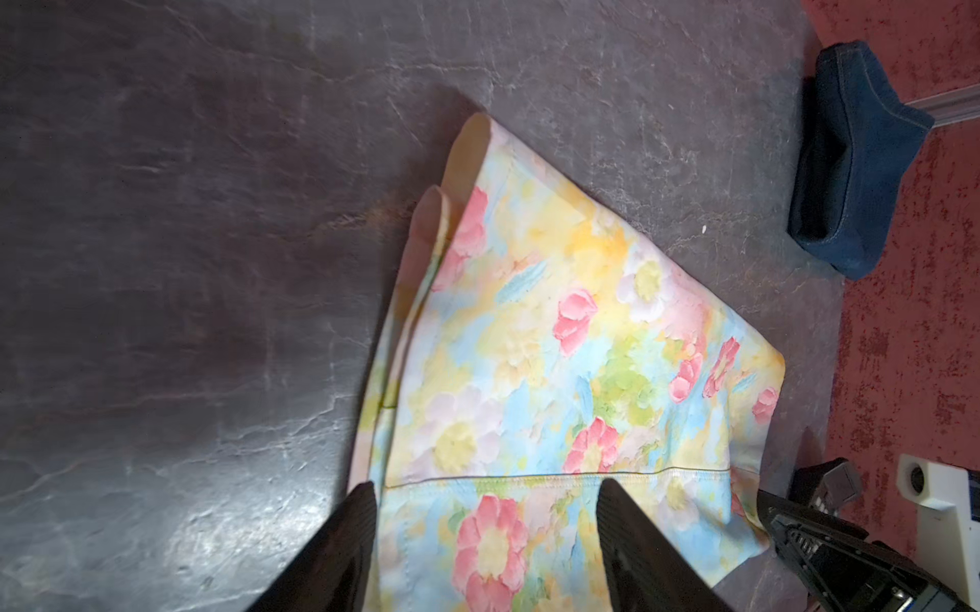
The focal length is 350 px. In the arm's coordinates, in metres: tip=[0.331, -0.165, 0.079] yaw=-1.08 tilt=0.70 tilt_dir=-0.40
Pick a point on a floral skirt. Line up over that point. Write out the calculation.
Floral skirt: at (557, 345)
Where the gripper would land: (405, 430)
Error right in the image ≈ 0.080 m
Error up in the image ≈ 0.026 m
Image right, in the arm's axes = (cos(yaw), sin(yaw)) = (cos(-1.08), sin(-1.08)) = (0.471, -0.882)
Image up, in the arm's axes = (-sin(yaw), cos(yaw)) = (0.882, 0.471)
Move = error right * image right + error up * image up = 0.080 * (0.471, -0.882) + 0.026 * (0.882, 0.471) = (0.061, -0.058) m
Target = tip + move = (0.331, -0.165) + (0.061, -0.058) = (0.392, -0.223) m
Distance to move = sqrt(0.061^2 + (-0.058)^2) = 0.084 m
Lined up to begin with (within 0.02 m)? 0.084 >= 0.02, so no
